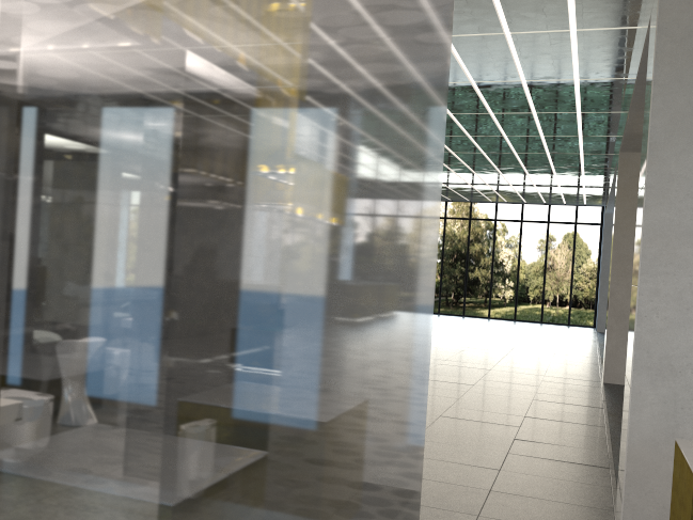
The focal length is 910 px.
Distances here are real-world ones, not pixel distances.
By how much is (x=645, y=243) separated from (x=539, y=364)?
1697 cm

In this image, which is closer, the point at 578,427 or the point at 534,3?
the point at 534,3

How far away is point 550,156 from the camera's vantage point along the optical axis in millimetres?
29499

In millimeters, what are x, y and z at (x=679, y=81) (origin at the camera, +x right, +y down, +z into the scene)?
(3098, -1713, 9811)

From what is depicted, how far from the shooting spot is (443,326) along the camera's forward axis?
1582 inches

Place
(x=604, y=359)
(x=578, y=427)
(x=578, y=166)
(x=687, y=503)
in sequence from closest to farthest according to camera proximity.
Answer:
(x=687, y=503) < (x=578, y=427) < (x=604, y=359) < (x=578, y=166)

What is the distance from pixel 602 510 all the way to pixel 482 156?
20166 mm

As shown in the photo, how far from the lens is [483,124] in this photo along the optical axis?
23.2 m

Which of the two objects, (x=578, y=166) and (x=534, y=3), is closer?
(x=534, y=3)

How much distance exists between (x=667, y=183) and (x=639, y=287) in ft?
3.42

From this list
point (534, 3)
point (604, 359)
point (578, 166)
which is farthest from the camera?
point (578, 166)

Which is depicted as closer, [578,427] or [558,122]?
[578,427]

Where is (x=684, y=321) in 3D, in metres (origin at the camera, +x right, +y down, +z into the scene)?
(3.12, 0.59, 9.76)

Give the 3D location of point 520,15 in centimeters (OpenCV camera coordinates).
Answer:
(228, -331, 1330)

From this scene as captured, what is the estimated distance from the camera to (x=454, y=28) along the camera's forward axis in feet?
46.0

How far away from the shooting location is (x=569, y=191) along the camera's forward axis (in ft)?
134

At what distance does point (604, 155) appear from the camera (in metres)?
28.3

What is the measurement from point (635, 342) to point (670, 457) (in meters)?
1.13

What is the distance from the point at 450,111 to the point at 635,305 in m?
12.1

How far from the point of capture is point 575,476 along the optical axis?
39.4ft

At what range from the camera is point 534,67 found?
1666 centimetres

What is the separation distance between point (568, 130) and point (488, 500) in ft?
49.7

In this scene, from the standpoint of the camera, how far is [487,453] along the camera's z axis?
1288cm
